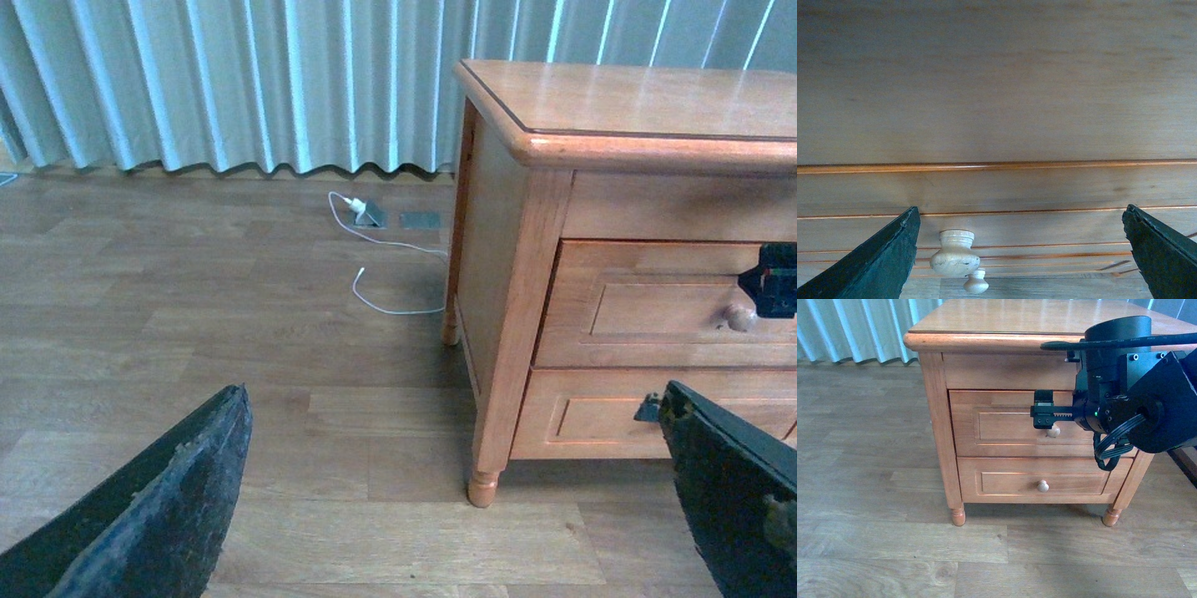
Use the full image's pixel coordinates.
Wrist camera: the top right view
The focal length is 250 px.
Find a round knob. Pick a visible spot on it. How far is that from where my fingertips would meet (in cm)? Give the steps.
Where the fingertips would meet: pixel (1016, 207), depth ~ 10.0 cm
Round knob: pixel (956, 252), depth ~ 11.4 cm
Ahead = object depth - fingertip depth = 11.4 - 10.0 = 1.4 cm
Right of the fingertips ~ -2.7 cm
Down from the fingertips ~ 2.3 cm
Total distance = sqrt(ahead**2 + right**2 + down**2) = sqrt(1.4**2 + (-2.7)**2 + 2.3**2) = 3.8 cm
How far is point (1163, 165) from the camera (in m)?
0.076
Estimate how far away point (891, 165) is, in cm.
7.2
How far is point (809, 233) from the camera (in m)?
0.123
